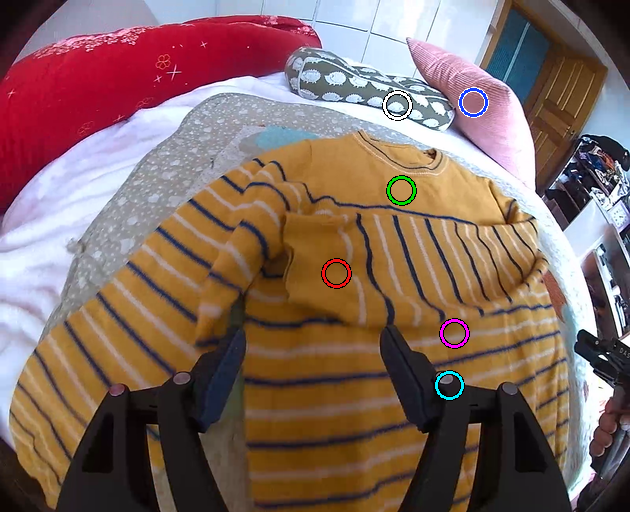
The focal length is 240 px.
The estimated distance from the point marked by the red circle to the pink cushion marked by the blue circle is 19.5 in.
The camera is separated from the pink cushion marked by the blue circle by 13.2 in.
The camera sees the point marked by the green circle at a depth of 10.3 in.
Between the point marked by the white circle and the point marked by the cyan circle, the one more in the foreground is the point marked by the cyan circle.
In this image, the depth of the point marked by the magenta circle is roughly 6.8 in.
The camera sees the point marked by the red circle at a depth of 6.8 in.
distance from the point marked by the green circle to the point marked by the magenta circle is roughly 6.7 in
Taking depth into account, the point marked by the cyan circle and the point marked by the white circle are 21.6 in apart.
